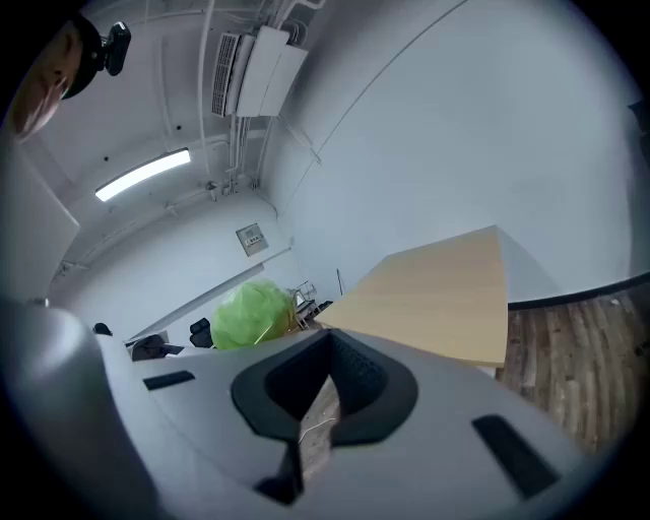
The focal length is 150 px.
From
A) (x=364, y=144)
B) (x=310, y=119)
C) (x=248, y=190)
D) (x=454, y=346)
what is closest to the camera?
(x=454, y=346)

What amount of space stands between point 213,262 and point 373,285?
2.579 metres

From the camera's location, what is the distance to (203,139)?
1246mm

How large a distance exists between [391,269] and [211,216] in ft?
9.663

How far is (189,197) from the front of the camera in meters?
1.924

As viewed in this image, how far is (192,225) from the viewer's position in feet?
7.059

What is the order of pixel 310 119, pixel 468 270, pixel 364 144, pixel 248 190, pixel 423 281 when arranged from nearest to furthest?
1. pixel 468 270
2. pixel 423 281
3. pixel 364 144
4. pixel 310 119
5. pixel 248 190

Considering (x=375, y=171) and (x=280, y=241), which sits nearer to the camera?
(x=375, y=171)

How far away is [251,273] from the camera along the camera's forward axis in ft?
8.410

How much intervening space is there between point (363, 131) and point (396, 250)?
1093 mm

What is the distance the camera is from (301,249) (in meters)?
2.782

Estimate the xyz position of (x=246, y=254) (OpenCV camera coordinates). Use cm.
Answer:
(-143.6, -5.0, 253.7)

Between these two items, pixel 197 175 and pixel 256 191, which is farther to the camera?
pixel 256 191

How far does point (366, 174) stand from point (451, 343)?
4.390 feet

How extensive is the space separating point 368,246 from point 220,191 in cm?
272.0

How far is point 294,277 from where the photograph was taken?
2890 mm

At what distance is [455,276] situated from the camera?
1.852 ft

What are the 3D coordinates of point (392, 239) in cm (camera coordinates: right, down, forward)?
(60.9, -16.9, 136.7)

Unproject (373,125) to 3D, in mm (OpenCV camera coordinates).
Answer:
(358, -1031, 956)

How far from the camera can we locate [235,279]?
2430mm

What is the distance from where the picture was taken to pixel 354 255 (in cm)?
184.6

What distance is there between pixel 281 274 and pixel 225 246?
112.7cm

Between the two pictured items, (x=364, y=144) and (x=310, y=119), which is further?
(x=310, y=119)
